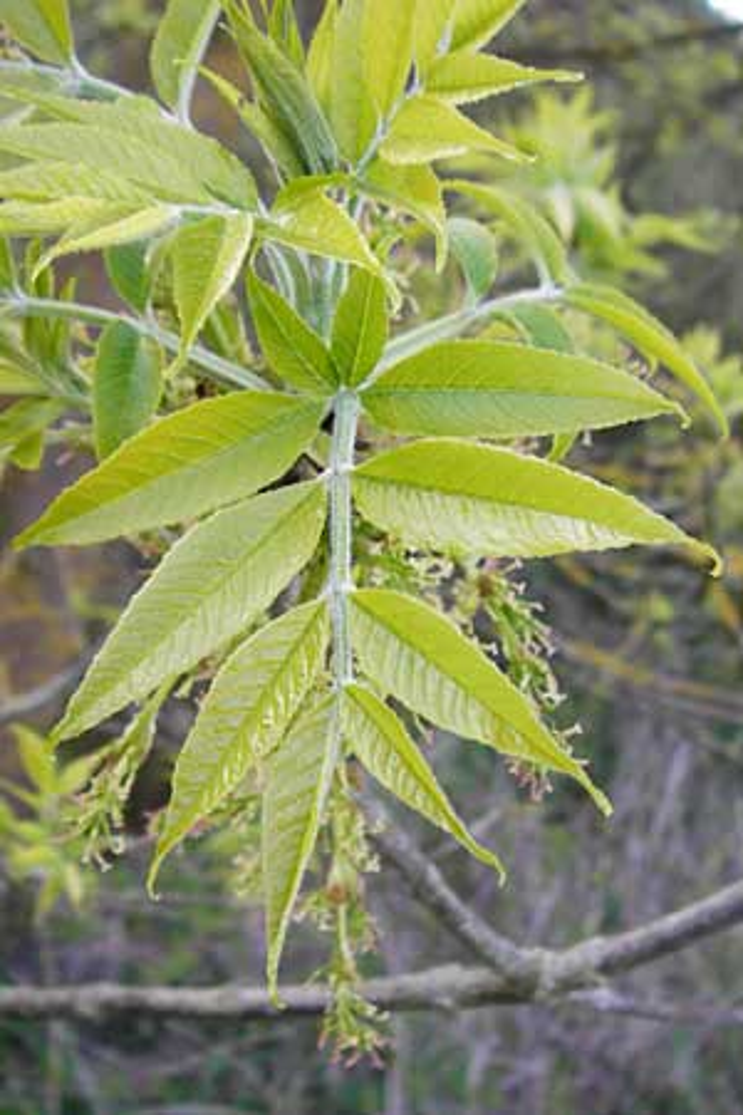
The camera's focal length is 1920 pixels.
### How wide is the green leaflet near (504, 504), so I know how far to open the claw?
17 millimetres

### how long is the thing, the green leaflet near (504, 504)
60 millimetres

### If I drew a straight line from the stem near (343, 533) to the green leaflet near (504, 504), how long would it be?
30 millimetres

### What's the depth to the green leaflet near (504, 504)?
316 millimetres

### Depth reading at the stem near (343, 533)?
328 millimetres

